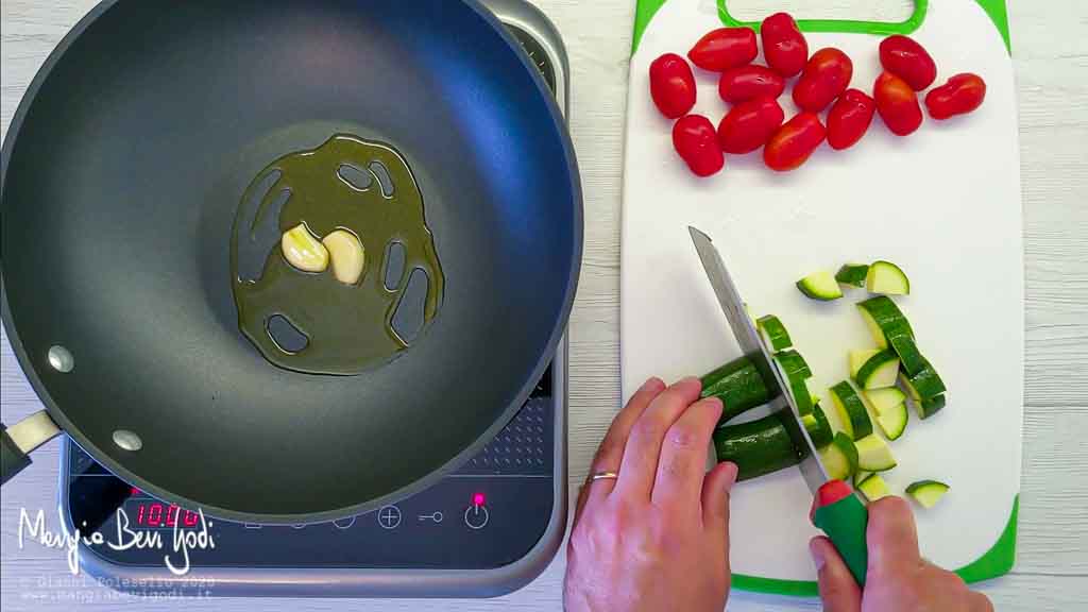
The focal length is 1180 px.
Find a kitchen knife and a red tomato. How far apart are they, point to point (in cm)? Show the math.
Kitchen knife: pixel (825, 489), depth ≈ 66.7 cm
Red tomato: pixel (750, 125), depth ≈ 70.9 cm
Offset across the image ≈ 21.5 cm
Depth offset = 70.9 − 66.7 = 4.2 cm
Straight-line distance = √(offset across the image² + depth offset²) = √(21.5² + 4.2²) = 21.9 cm
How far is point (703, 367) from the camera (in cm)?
72.5
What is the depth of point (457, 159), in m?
0.711
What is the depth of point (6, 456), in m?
0.585
